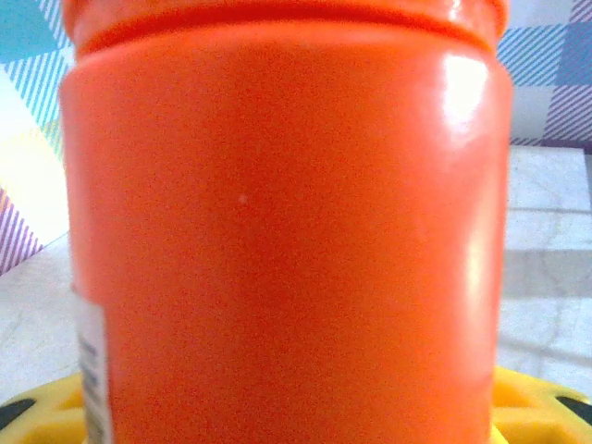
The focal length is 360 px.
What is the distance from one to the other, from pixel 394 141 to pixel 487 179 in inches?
0.58

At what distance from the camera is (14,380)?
0.362 m

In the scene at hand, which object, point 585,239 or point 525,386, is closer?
point 525,386

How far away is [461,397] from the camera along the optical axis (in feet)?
0.157

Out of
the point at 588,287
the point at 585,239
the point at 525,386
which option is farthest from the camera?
the point at 585,239

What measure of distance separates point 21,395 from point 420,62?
83 mm

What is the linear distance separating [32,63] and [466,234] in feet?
2.201

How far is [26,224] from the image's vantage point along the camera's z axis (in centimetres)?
55.0

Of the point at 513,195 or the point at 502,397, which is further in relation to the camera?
the point at 513,195

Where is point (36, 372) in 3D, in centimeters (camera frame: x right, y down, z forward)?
(-26.0, 15.2, 36.7)

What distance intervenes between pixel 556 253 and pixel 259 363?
0.441m

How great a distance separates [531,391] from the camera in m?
0.063

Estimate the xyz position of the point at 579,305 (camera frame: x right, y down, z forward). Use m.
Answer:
(0.261, 0.075, 0.325)

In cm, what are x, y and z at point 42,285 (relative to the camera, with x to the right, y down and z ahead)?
(-33.9, 8.5, 49.0)

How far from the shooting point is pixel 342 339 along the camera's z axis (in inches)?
1.72

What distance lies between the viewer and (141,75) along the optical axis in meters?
0.042

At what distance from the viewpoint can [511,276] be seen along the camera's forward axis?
0.365 metres

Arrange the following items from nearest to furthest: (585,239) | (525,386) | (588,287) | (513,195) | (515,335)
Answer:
(525,386), (515,335), (588,287), (585,239), (513,195)

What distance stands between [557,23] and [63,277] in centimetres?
79.4

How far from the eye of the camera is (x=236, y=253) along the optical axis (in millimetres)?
43

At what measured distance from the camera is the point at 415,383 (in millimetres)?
45

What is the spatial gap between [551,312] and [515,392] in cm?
32.9

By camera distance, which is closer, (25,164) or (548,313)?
(548,313)
